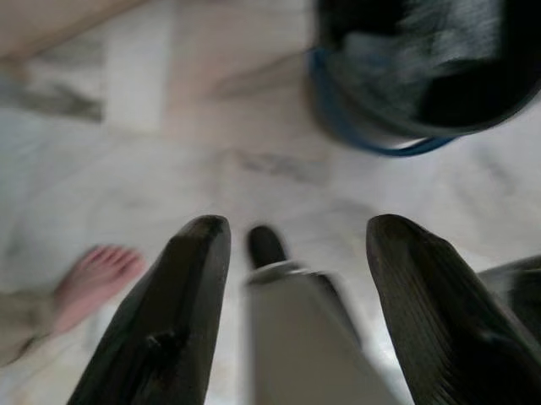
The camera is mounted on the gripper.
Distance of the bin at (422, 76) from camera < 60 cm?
yes
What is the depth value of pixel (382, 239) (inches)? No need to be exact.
4 in
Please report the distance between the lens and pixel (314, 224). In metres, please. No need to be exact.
0.63 m
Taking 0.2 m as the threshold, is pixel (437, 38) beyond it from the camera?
yes
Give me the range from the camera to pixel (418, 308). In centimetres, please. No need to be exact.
7 cm
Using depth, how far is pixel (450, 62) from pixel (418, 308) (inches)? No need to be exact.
19 in
